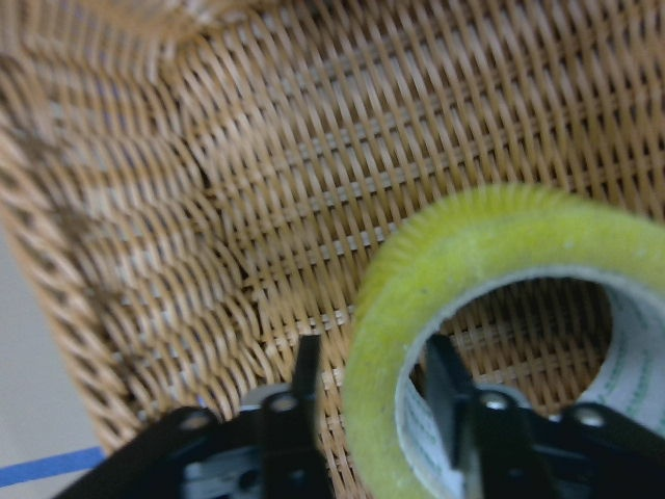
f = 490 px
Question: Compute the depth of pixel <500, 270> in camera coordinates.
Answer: approximately 130 millimetres

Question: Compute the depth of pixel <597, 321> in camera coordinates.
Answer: approximately 187 millimetres

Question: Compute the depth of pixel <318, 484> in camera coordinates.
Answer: approximately 86 millimetres

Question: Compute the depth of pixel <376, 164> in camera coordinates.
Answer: approximately 183 millimetres

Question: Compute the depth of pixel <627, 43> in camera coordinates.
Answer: approximately 167 millimetres

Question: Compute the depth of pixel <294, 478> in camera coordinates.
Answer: approximately 88 millimetres

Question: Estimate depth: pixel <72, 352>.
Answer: approximately 147 millimetres

